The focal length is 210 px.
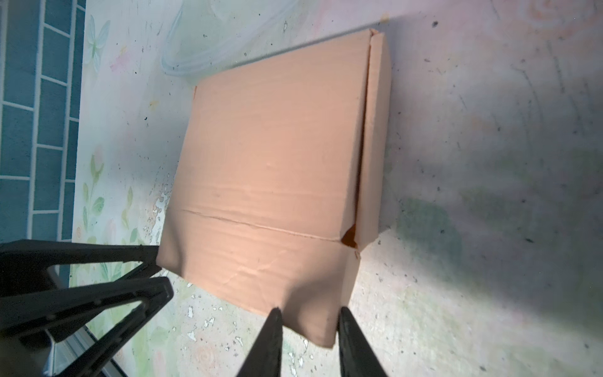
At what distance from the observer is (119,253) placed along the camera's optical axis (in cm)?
14.8

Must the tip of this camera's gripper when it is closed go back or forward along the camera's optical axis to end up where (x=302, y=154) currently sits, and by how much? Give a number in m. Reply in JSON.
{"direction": "forward", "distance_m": 0.019}

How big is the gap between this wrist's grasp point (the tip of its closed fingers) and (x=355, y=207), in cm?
5.3

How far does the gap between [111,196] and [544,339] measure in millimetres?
510

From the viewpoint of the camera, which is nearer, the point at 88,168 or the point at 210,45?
the point at 210,45

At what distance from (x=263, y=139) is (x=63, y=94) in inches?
23.98

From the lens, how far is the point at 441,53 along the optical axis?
0.424ft

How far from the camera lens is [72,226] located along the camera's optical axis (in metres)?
0.48

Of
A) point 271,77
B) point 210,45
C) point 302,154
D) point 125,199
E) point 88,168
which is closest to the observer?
point 302,154

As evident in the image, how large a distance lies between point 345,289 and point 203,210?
0.340ft

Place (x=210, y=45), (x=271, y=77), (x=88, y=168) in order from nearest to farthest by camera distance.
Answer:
(x=271, y=77), (x=210, y=45), (x=88, y=168)

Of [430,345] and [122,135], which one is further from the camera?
[122,135]

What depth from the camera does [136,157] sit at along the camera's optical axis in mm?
312

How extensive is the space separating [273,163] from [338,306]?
7.6 centimetres

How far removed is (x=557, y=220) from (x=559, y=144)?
35mm

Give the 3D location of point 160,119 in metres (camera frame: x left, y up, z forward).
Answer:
(0.194, 0.096, 0.281)

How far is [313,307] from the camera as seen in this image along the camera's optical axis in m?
0.09

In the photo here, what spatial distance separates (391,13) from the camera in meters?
0.14

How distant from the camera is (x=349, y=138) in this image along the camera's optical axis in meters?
0.10

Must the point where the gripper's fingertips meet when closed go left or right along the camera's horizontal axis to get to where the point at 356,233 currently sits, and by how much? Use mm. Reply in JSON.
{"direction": "right", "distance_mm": 25}

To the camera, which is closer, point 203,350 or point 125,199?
point 203,350

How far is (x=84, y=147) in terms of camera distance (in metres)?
0.41

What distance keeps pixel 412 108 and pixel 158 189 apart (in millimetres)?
303

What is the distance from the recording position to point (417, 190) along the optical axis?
13.4 cm

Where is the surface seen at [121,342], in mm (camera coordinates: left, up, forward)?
(103, -75, 117)

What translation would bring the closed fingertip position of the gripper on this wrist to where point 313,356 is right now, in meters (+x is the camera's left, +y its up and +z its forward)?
(-0.006, -0.066, 0.072)

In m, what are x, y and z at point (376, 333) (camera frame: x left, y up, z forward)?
(-0.047, -0.086, 0.145)
